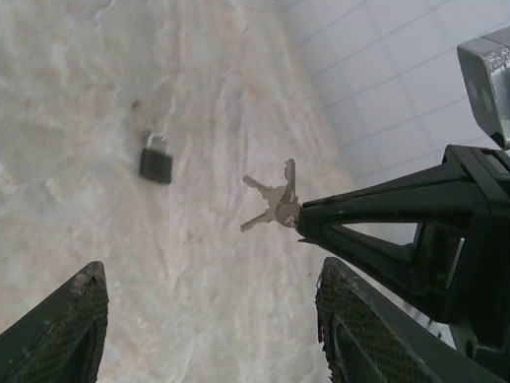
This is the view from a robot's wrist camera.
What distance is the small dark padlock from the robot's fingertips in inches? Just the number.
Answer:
10.8
